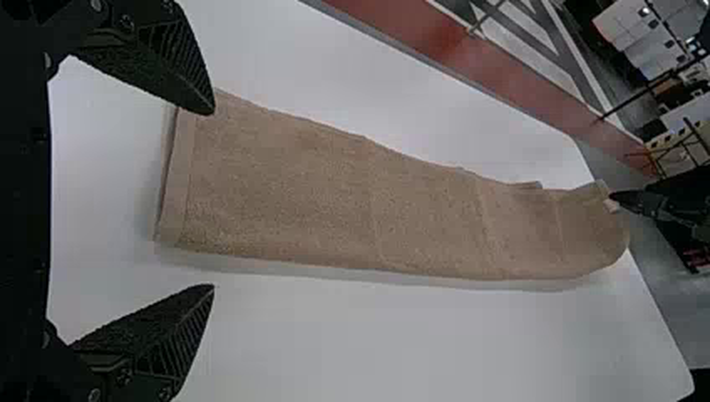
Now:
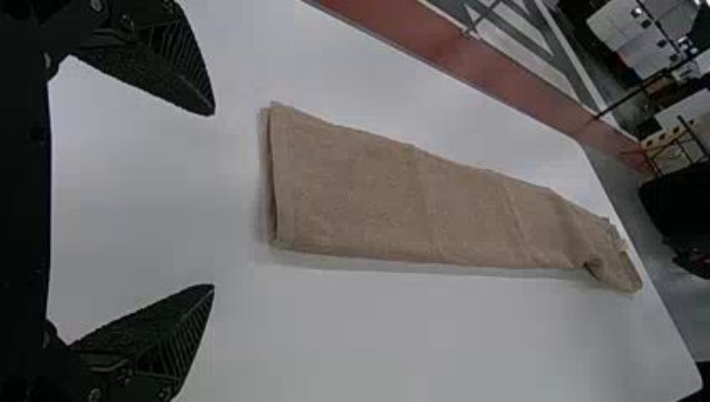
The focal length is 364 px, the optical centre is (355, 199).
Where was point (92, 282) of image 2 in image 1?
[71, 293]
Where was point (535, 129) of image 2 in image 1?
[537, 132]
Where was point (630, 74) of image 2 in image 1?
[636, 75]
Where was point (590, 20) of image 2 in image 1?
[596, 20]
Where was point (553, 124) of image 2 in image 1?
[557, 125]
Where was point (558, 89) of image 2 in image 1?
[563, 89]
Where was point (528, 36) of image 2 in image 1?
[534, 35]
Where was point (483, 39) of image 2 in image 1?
[488, 38]
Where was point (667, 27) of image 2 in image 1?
[674, 27]
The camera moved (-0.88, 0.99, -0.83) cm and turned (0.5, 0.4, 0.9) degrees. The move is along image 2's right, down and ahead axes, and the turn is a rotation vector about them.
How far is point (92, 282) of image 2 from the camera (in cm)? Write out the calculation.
Same point in image 1: (71, 293)
Lens distortion: small
Without the rotation = (71, 293) rotated by (-0.5, -0.4, -0.9) degrees = (68, 301)
Parallax in x = 68 - 92 = -24 px
Pixels from centre = 68 - 355 = -287 px
Depth = (focal length · move right - pixels from centre · move ahead) / parallax = (364 · (-0.88) - (-287) · (-0.83)) / (-24) = (-320.32 - 238.21) / (-24) = -558.53 / (-24) = 23.3 cm
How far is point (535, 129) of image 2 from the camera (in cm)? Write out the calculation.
Same point in image 1: (537, 132)
Lens distortion: small
Without the rotation = (537, 132) rotated by (-0.5, -0.4, -0.9) degrees = (533, 133)
Parallax in y = 133 - 129 = 4 px, too small to triangulate
Depth ≈ 83.4 cm
